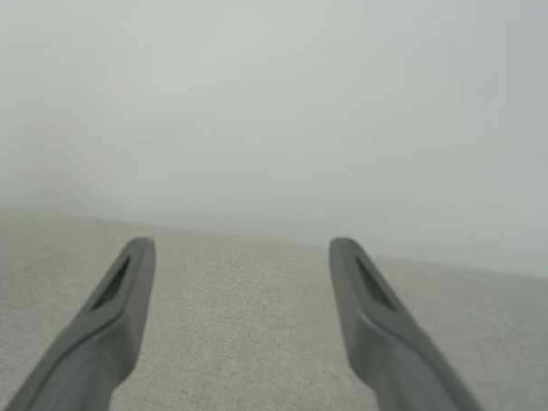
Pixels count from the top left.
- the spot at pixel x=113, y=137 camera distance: 67.2 cm.
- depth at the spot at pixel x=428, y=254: 62.6 cm.
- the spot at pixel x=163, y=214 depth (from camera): 70.5 cm.
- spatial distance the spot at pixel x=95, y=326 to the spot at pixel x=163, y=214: 64.6 cm.
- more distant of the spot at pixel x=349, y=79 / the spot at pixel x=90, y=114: The spot at pixel x=90, y=114.
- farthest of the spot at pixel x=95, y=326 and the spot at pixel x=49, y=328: The spot at pixel x=49, y=328.
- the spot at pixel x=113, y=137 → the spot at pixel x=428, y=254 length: 49.9 cm.
